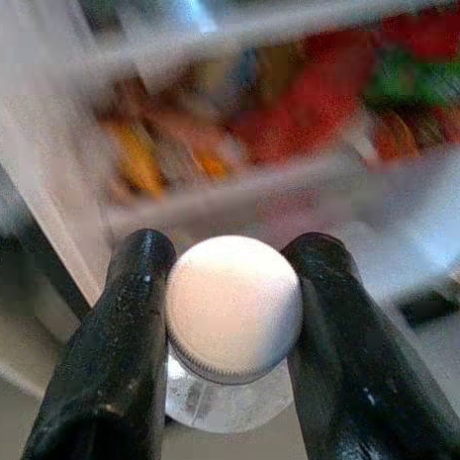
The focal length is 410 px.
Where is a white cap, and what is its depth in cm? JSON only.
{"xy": [233, 289], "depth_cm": 8.1}
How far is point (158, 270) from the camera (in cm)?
8.1
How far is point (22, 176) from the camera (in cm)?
24.1
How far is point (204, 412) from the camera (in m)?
0.100
